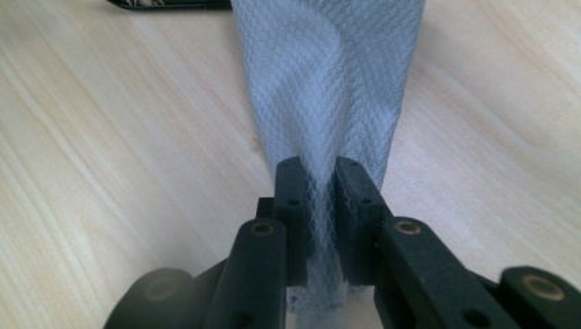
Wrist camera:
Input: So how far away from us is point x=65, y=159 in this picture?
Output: 139 mm
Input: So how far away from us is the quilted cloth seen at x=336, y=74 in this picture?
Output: 97 mm
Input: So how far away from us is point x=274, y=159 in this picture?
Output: 109 mm
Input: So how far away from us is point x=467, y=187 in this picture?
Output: 117 mm
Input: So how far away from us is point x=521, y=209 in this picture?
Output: 113 mm
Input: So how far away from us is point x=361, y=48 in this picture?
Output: 100 mm
